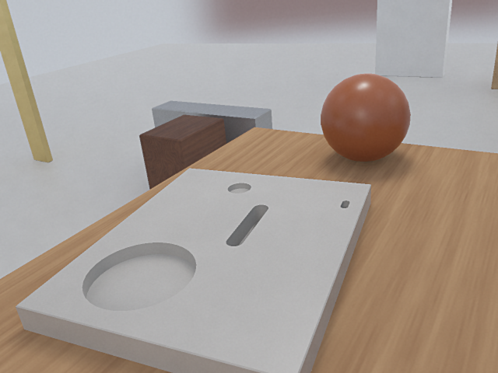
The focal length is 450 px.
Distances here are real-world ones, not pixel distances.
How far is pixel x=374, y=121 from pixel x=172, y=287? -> 18.3 cm
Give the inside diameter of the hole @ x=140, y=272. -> 5.5 cm
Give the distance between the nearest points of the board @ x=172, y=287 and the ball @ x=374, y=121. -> 4.4 cm
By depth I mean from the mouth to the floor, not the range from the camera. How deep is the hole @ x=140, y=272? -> 0.8 cm
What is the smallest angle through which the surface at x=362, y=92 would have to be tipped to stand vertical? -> 52°
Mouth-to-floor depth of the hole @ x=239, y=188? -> 0.4 cm
